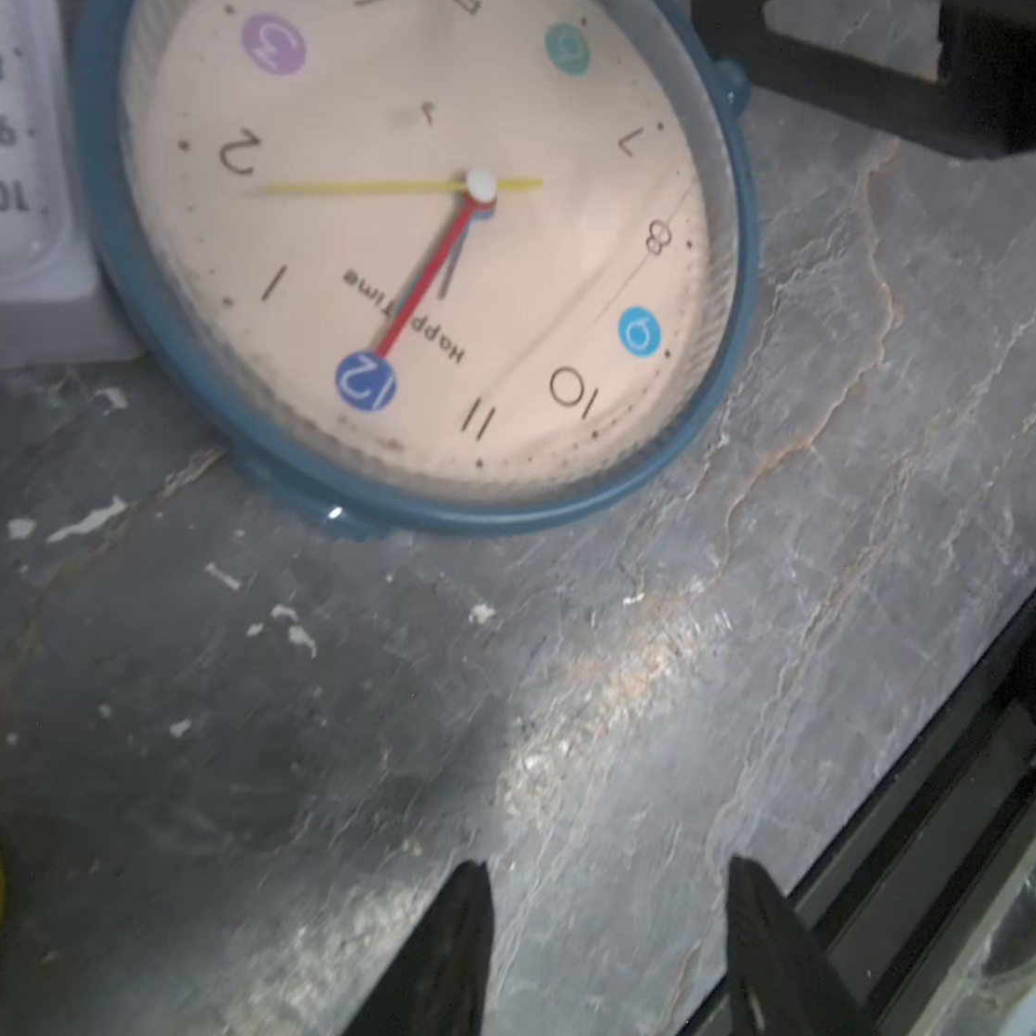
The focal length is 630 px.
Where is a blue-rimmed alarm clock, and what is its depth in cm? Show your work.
Location: (421, 223)
Edges: (104, 247), (756, 247)
Size in the image = 756 - 104 = 652 px
Actual size ≈ 12.4 cm
Depth = focal length * actual size / size in the image = 630 * 12.4 / 652 = 12.0 cm
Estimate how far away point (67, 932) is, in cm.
11.5
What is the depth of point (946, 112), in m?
0.148
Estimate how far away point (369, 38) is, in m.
0.118
